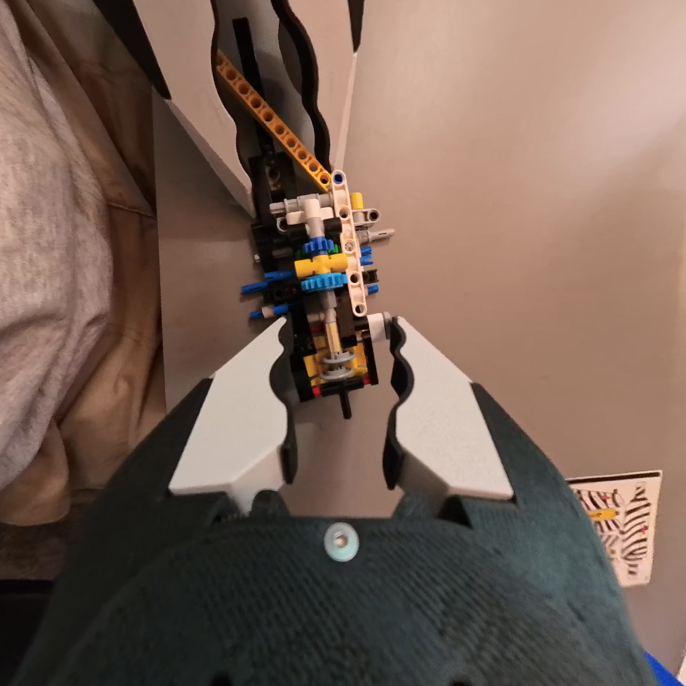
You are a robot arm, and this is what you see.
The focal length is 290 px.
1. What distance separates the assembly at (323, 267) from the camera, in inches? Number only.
5.2
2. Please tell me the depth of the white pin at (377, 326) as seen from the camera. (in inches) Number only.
6.0
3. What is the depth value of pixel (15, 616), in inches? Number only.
7.1
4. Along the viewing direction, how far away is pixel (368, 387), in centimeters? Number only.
19.9
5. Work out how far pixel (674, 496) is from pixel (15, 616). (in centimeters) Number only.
48.9
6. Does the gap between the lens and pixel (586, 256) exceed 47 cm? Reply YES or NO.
NO.
